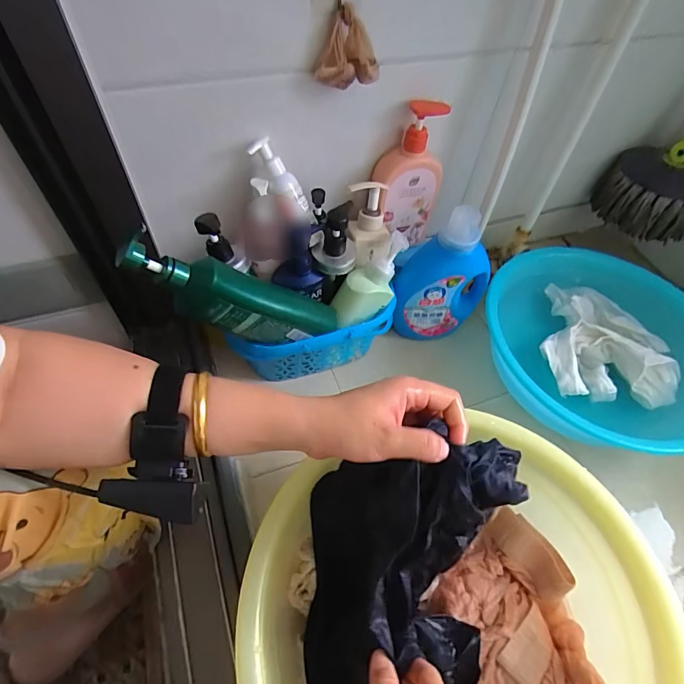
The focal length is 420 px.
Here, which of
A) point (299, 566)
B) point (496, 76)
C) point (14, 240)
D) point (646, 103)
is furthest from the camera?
point (646, 103)

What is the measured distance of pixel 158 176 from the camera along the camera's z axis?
0.50 m

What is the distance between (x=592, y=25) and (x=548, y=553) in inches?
25.84

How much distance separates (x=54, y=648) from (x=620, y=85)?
1.12 metres

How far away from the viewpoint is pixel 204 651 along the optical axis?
2.064 ft

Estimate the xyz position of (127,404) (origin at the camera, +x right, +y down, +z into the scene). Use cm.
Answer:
(-14.6, 4.3, 28.6)

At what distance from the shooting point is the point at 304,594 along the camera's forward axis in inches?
16.99

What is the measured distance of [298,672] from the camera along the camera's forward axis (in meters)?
0.42

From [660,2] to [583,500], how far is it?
0.61 meters

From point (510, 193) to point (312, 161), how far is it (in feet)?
1.29

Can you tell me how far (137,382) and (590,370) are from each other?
0.64m

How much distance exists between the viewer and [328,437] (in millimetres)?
295

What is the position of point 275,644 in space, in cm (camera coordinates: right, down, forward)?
(-6.1, 27.9, 38.8)

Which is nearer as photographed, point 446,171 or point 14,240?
point 14,240

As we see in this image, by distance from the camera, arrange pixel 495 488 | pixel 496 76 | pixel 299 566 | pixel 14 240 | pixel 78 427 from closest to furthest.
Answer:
pixel 78 427, pixel 495 488, pixel 299 566, pixel 14 240, pixel 496 76

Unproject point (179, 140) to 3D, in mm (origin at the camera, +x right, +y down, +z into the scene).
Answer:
(-180, -223, 467)

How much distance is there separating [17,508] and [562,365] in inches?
26.50

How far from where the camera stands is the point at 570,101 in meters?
0.63

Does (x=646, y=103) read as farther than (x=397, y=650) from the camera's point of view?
Yes

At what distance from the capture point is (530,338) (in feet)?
2.23

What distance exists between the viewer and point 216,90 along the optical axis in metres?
0.44

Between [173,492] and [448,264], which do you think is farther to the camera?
[448,264]

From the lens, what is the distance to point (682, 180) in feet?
2.36
